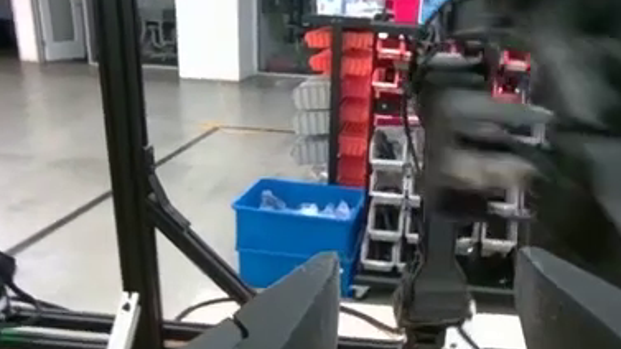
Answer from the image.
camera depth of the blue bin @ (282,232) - 2.31 m
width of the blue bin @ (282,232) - 0.54 m
